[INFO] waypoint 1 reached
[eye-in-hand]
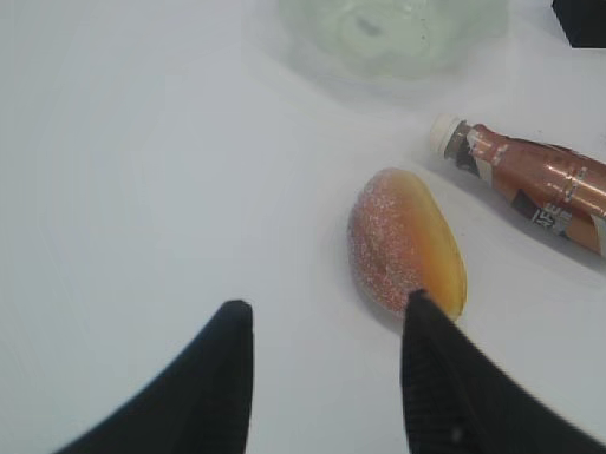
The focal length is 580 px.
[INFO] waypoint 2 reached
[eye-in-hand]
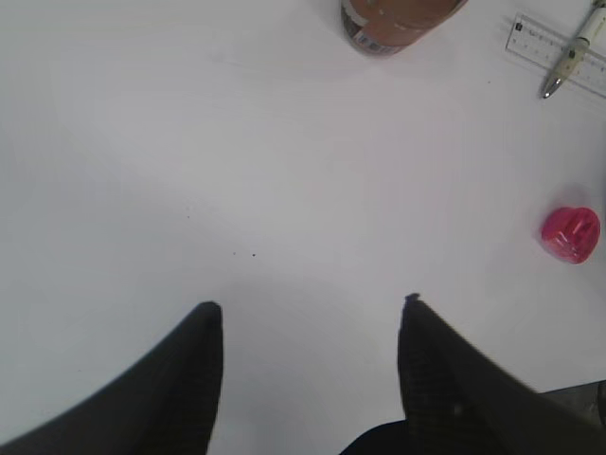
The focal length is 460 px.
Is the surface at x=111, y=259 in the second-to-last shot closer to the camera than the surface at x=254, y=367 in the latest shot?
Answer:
no
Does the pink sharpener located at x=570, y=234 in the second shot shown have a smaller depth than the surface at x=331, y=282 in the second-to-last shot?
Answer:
yes
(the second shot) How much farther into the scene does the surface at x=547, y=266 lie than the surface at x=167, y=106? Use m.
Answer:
~0.07 metres
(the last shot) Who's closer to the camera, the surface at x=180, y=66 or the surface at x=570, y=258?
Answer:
the surface at x=180, y=66
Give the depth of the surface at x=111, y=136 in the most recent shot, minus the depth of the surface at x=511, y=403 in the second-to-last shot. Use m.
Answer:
0.21 metres
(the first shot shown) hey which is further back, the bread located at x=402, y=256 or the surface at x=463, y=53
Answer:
the surface at x=463, y=53
